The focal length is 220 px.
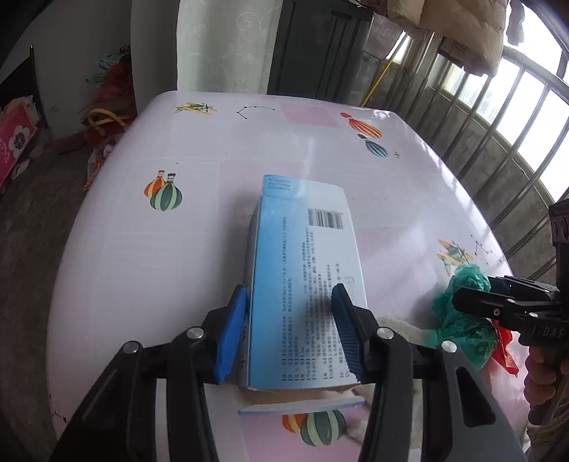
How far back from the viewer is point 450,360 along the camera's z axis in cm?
5.2

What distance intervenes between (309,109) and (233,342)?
0.392 metres

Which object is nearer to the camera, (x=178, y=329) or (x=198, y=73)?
(x=178, y=329)

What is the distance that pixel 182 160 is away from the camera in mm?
212

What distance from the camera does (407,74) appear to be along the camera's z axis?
3.452 feet

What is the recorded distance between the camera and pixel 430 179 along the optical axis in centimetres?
29.2

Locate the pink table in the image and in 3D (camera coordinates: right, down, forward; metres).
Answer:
[141, 248], at (-0.109, 0.012, 0.145)

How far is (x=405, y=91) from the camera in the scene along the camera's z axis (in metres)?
1.107

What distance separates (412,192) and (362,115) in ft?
0.750

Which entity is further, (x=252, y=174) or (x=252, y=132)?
(x=252, y=132)

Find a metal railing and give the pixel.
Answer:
(522,139)

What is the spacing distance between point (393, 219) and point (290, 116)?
0.743ft

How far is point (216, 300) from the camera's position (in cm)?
13.6

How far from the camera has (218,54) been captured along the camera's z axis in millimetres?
464

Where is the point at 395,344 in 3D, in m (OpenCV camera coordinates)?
(0.040, 0.040, 0.065)

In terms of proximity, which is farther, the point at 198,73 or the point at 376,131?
the point at 198,73

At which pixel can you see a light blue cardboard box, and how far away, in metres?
[305, 269], 0.127 metres

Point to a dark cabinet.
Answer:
(319, 45)

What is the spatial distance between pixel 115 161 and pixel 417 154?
0.464 m

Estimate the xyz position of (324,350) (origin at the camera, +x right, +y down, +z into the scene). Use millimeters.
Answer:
(20, 61, 101)

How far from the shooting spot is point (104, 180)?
0.584 feet

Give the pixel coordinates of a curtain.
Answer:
(221, 41)
